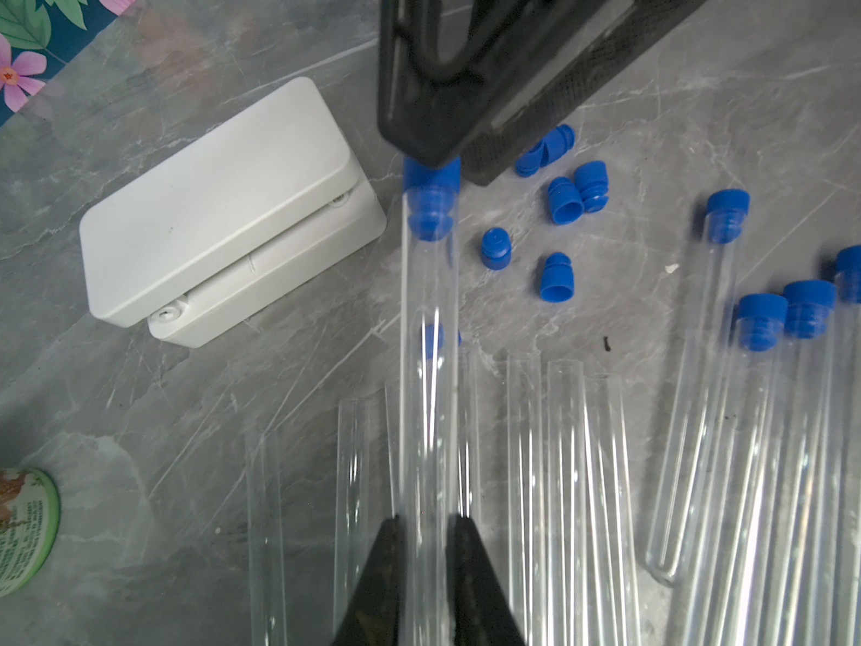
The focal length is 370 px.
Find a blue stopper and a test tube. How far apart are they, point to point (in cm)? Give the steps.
Blue stopper: at (558, 278), depth ≈ 17.0 cm
Test tube: at (711, 276), depth ≈ 17.1 cm
Gap across the image ≈ 7.2 cm
Depth gap = 17.1 - 17.0 = 0.1 cm
Straight-line distance = √(gap across the image² + depth gap²) = √(7.2² + 0.1²) = 7.2 cm
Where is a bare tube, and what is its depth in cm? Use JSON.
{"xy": [526, 478], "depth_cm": 16.4}
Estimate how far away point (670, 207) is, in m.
0.18
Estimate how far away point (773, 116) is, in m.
0.18
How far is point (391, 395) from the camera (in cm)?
18.7
